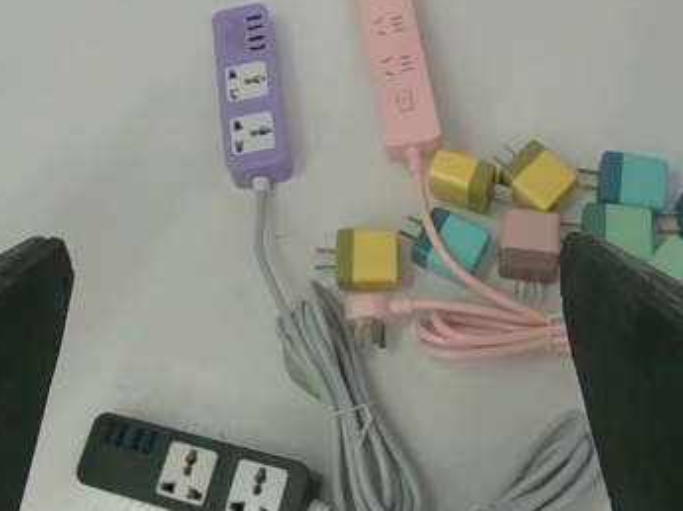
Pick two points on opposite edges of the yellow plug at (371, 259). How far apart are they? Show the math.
True size ≈ 4.5 cm
Edge pixels: (335, 259), (398, 259)
Apparent size = 398 - 335 = 63 px
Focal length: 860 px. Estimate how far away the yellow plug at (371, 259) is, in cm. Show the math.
Depth = focal length · true size / apparent size = 860 · 4.5 / 63 = 61.4 cm
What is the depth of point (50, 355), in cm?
14.2
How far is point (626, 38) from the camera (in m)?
0.697
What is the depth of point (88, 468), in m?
0.566
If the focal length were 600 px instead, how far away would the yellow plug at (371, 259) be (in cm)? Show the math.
Depth = focal length · true size / apparent size = 600 · 4.5 / 63 = 42.9 cm
